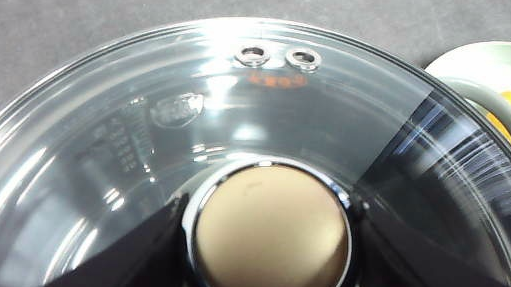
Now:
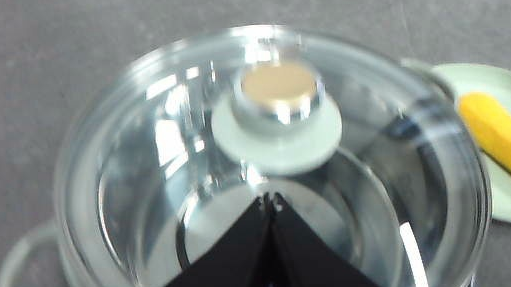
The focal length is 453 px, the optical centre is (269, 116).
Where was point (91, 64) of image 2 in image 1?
[3, 20]
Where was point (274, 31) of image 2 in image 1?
[263, 30]
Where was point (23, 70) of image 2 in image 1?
out of view
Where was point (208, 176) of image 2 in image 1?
hidden
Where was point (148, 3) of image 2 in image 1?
out of view
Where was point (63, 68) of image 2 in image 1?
out of view
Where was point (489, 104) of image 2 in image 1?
out of view
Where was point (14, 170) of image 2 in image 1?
out of view
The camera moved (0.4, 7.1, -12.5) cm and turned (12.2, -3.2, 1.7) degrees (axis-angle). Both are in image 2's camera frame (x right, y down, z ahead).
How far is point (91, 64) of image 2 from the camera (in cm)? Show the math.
Match in image 1: (3, 20)
Lens distortion: small
With the camera's turn undone = (3, 20) rotated by (-12.2, 3.2, -1.7) degrees = (40, 126)
Disparity in y = 126 - 64 = 62 px
Pixels from centre = 126 - 116 = 10 px
Depth = (focal length * move down - pixels from centre * move ahead) / disparity = (453 * 7.1 - 10 * (-12.5)) / 62 = (3216.3 - (-125)) / 62 = 3341.3 / 62 = 53.9 cm
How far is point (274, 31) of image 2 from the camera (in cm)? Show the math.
Match in image 1: (263, 30)
Lens distortion: small
With the camera's turn undone = (263, 30) rotated by (-12.2, 3.2, -1.7) degrees = (287, 127)
Disparity in y = 127 - 31 = 96 px
Pixels from centre = 127 - 116 = 11 px
Depth = (focal length * move down - pixels from centre * move ahead) / disparity = (453 * 7.1 - 11 * (-12.5)) / 96 = (3216.3 - (-137.5)) / 96 = 3353.8 / 96 = 34.9 cm
